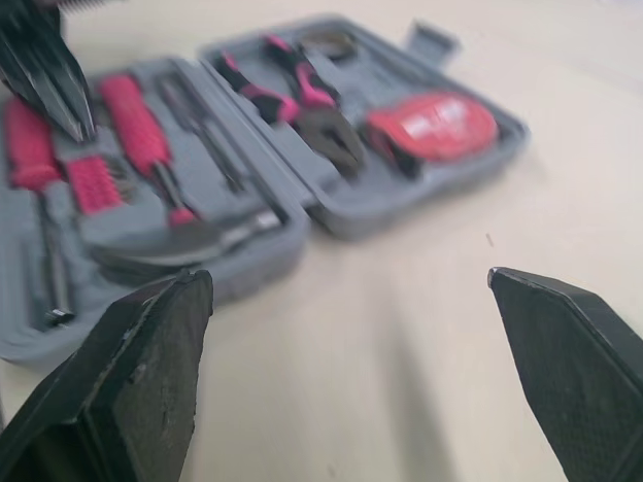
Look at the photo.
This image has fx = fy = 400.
Checking: how far is pixel (523, 155) from my camera right now?
1: 12.7 cm 2: 22.0 cm
2
Give me the range from the camera to pixel (358, 21).
1: 35.0 cm 2: 76.5 cm
1
Range to pixel (474, 165)?
1: 19.2 cm 2: 42.0 cm
1
Tell me if pixel (25, 152) is beyond 36 cm from the camera.
1: No 2: Yes
1
Where along the depth axis is pixel (556, 412), counting from the camera?
1: 13.1 cm 2: 4.1 cm 3: 7.3 cm
3
What is the distance between pixel (358, 21) and pixel (25, 152), measured point to point?
1: 41.5 cm 2: 27.6 cm 3: 62.7 cm
2
Guess how far pixel (339, 246) is from the lens.
1: 29.0 cm 2: 17.9 cm
2
Work out how far pixel (280, 202) is from the camera's viewpoint.
1: 8.1 cm 2: 17.8 cm 3: 38.8 cm
2
